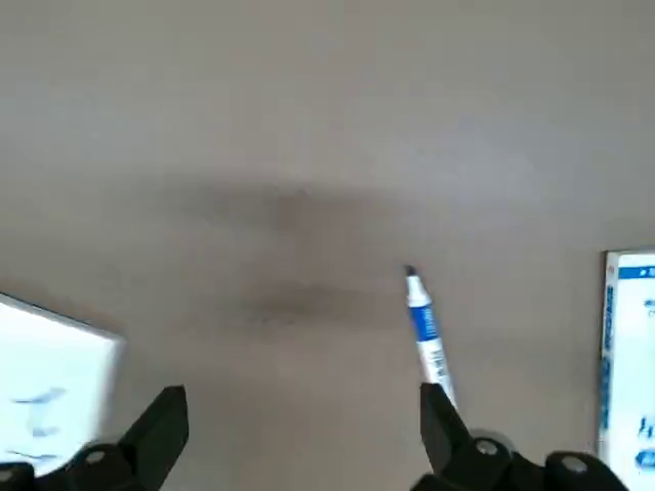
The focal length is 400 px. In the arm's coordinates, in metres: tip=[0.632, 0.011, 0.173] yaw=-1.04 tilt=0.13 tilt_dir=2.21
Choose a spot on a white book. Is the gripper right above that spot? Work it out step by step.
White book: pixel (57, 362)
Spot straight below the gripper: (345, 289)
Offset right in the picture ≈ -0.259 m
Offset up in the picture ≈ -0.073 m
Picture right, in the arm's axes = (cos(yaw), sin(yaw)) = (cos(-1.04), sin(-1.04)) = (0.506, -0.862)
Picture up, in the arm's axes = (-sin(yaw), cos(yaw)) = (0.862, 0.506)
Move = offset right × picture right + offset up × picture up = -0.259 × (0.506, -0.862) + (-0.073) × (0.862, 0.506) = (-0.194, 0.186) m
Target = tip + move = (0.632, 0.011) + (-0.194, 0.186) = (0.438, 0.197) m
Length of the move = √((-0.194)² + 0.186²) = 0.269 m
Lined up (within 0.02 m)? 0.269 ≥ 0.02, so no
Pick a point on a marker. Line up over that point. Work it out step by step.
Marker: pixel (426, 324)
Spot straight below the gripper: (345, 289)
Offset right in the picture ≈ 0.063 m
Offset up in the picture ≈ -0.025 m
Picture right, in the arm's axes = (cos(yaw), sin(yaw)) = (cos(-1.04), sin(-1.04)) = (0.506, -0.862)
Picture up, in the arm's axes = (-sin(yaw), cos(yaw)) = (0.862, 0.506)
Move = offset right × picture right + offset up × picture up = 0.063 × (0.506, -0.862) + (-0.025) × (0.862, 0.506) = (0.010, -0.067) m
Target = tip + move = (0.632, 0.011) + (0.010, -0.067) = (0.642, -0.056) m
Length of the move = √(0.010² + (-0.067)²) = 0.068 m
Already lined up (within 0.02 m)? 0.068 ≥ 0.02, so no
